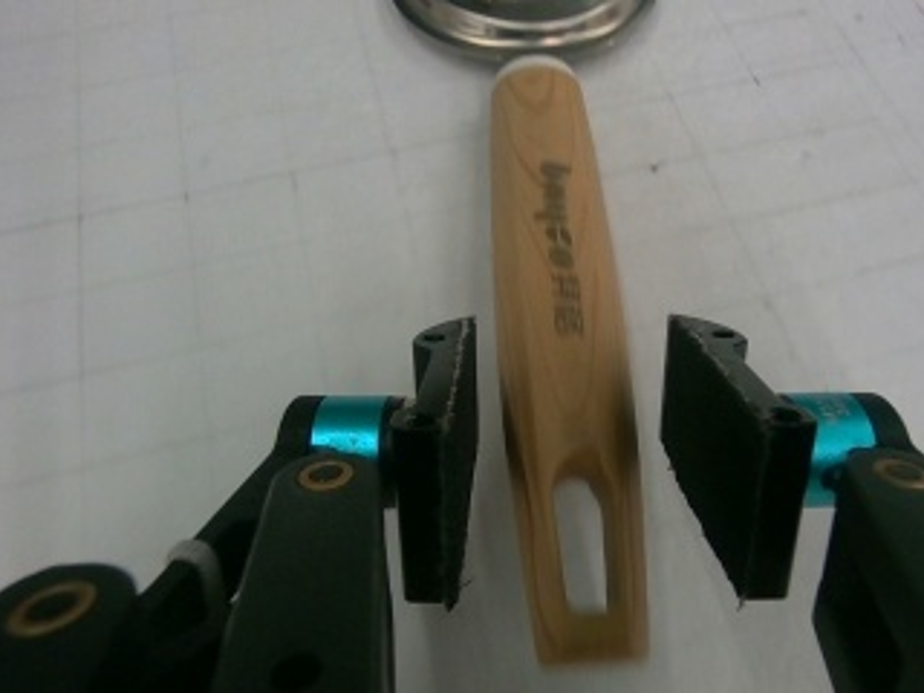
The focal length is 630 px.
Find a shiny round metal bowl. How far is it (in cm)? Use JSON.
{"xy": [498, 30], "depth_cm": 16.4}
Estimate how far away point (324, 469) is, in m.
0.067
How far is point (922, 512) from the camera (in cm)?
5.9
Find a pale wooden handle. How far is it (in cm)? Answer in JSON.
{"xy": [564, 379], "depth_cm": 8.8}
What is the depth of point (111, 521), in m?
0.115
